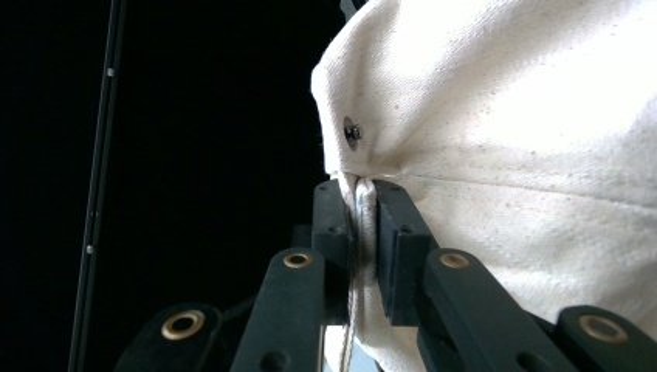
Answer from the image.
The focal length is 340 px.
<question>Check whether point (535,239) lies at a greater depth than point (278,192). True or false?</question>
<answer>false</answer>
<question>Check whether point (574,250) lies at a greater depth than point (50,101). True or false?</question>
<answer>false</answer>
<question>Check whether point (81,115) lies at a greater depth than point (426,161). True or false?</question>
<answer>true</answer>
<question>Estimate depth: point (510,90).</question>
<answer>roughly 0.14 m</answer>
